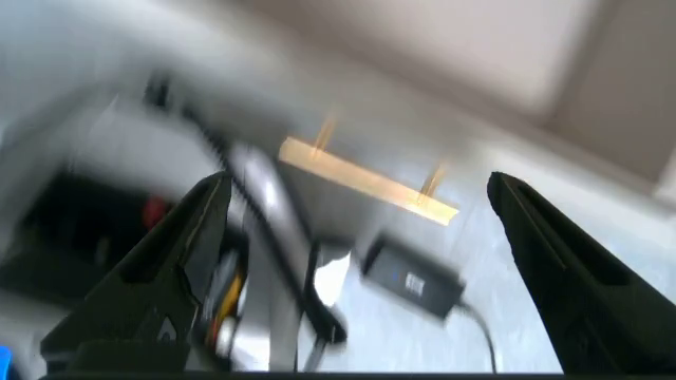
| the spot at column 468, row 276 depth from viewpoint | 816 mm |
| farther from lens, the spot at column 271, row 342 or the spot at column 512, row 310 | the spot at column 512, row 310 |
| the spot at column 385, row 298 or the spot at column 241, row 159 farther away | the spot at column 385, row 298 |
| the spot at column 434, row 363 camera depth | 863 mm |
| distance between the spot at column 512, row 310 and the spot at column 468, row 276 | 154 mm |
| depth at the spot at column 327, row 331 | 550 mm |
